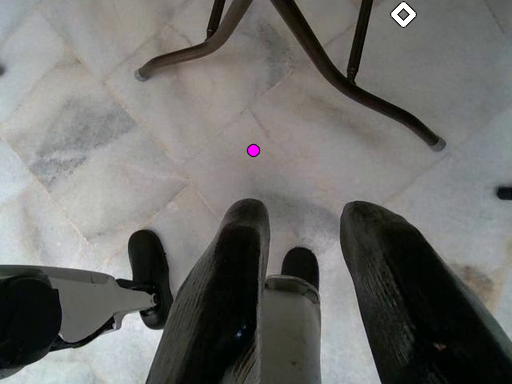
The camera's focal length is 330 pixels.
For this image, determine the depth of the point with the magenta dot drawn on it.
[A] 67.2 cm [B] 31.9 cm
[A]
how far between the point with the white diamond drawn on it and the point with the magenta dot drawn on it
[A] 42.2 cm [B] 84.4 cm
[A]
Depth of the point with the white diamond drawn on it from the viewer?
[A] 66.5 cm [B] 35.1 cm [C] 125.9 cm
[A]
